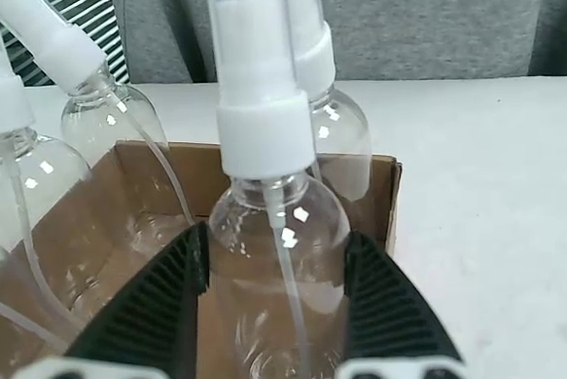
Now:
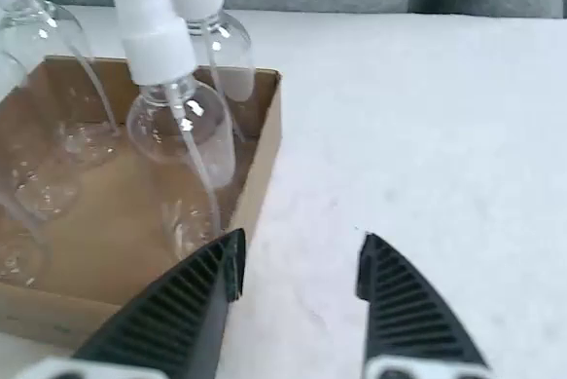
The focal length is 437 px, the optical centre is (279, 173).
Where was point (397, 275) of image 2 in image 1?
on the gripper
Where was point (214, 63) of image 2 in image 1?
[318, 153]
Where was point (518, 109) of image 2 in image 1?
out of view
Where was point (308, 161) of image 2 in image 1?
[433, 271]
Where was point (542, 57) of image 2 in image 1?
out of view
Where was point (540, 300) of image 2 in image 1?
out of view
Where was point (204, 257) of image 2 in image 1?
on the gripper
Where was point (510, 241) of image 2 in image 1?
out of view
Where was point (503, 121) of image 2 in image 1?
out of view
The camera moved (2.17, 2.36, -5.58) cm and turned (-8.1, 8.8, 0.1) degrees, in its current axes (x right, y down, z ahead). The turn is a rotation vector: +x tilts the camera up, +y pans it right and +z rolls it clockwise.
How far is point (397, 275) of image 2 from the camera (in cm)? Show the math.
In image 1: it moves with the camera, so can't triangulate
Estimated depth ≈ 11.0 cm
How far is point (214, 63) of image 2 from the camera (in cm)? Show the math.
In image 1: (318, 153)
Lens distortion: small
Corrected for the turn = (318, 153) rotated by (8.1, -8.8, -0.1) degrees = (251, 90)
Parallax in x = 251 − 214 = 37 px
Pixels from centre = 251 − 279 = -28 px
Depth = (focal length × move right − pixels from centre × move ahead) ÷ parallax = (437 × 2.17 − (-28) × (-5.58)) ÷ 37 = (948.29 − 156.24) ÷ 37 = 792.05 ÷ 37 = 21.4 cm
